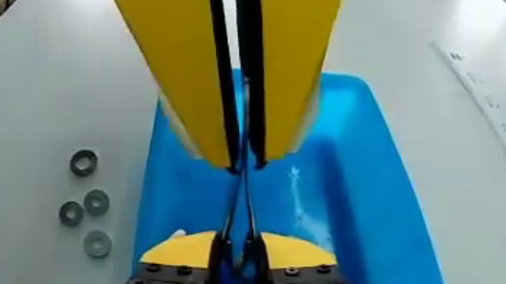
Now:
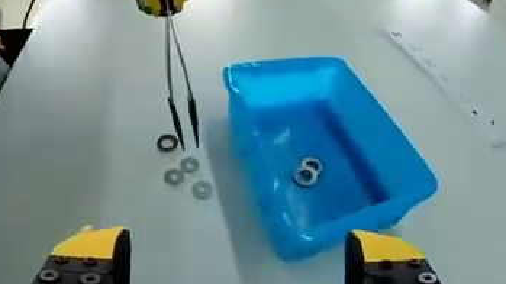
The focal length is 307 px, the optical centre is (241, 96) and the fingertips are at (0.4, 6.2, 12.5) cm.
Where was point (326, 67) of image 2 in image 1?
[345, 91]
